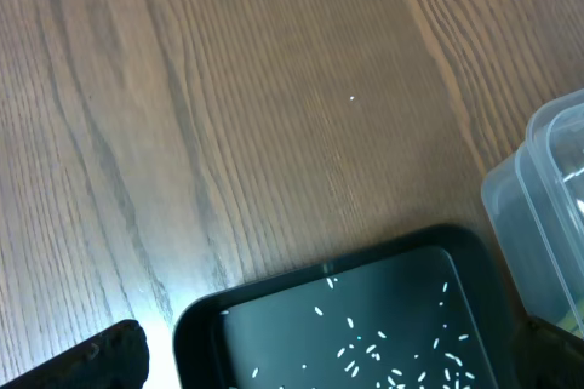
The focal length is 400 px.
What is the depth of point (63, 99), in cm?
28.9
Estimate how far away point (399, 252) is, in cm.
26.5
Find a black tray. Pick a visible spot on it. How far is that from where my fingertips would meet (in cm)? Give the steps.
Where the fingertips would meet: pixel (322, 340), depth: about 9.5 cm
Black tray: pixel (255, 327), depth: about 25.7 cm
Ahead = object depth - fingertip depth = 25.7 - 9.5 = 16.2 cm
Right of the fingertips: about -4.6 cm
Down from the fingertips: about 4.9 cm
Distance = sqrt(ahead^2 + right^2 + down^2) = sqrt(16.2^2 + (-4.6)^2 + 4.9^2) = 17.5 cm
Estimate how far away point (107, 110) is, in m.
0.288
